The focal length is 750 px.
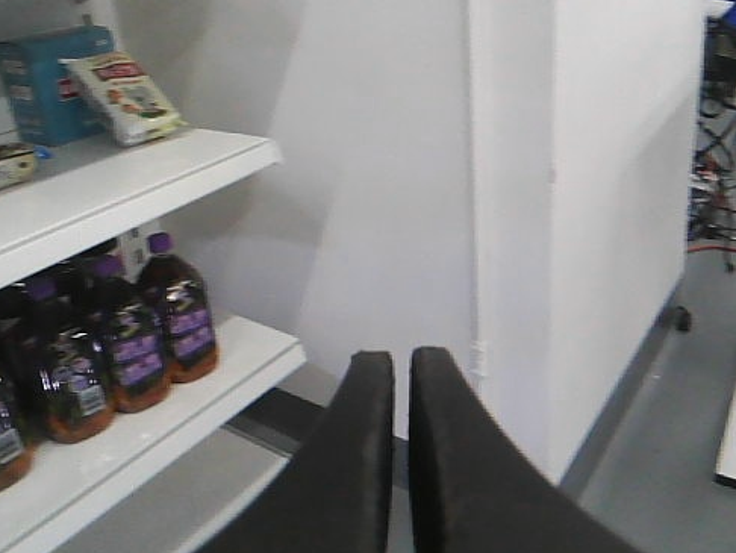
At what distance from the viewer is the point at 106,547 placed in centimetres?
119.2

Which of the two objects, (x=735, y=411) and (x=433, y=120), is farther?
(x=735, y=411)

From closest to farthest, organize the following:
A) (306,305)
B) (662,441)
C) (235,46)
(235,46) → (306,305) → (662,441)

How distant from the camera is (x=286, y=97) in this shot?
1.131 metres

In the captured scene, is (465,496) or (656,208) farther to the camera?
(656,208)

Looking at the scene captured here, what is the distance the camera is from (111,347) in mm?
916

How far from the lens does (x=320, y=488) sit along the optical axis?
79mm

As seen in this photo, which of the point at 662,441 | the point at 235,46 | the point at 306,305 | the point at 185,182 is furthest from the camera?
the point at 662,441

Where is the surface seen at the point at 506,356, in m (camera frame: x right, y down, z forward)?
(0.207, 0.119, 1.121)

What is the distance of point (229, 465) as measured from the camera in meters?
1.327

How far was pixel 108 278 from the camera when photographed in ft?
3.171

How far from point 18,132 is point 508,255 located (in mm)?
719

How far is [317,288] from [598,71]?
56.0 centimetres

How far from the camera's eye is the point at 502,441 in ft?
0.292

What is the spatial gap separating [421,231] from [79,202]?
18.56 inches

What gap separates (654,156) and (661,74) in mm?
159

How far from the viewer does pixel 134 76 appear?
3.619ft

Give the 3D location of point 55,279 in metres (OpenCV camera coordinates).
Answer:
(-0.386, 0.002, 0.950)

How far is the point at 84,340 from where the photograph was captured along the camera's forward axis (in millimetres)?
912

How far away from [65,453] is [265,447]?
50.1 cm

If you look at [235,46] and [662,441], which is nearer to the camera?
[235,46]

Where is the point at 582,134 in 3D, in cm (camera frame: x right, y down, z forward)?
(30.7, -20.4, 105.1)

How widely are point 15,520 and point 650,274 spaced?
121.6cm
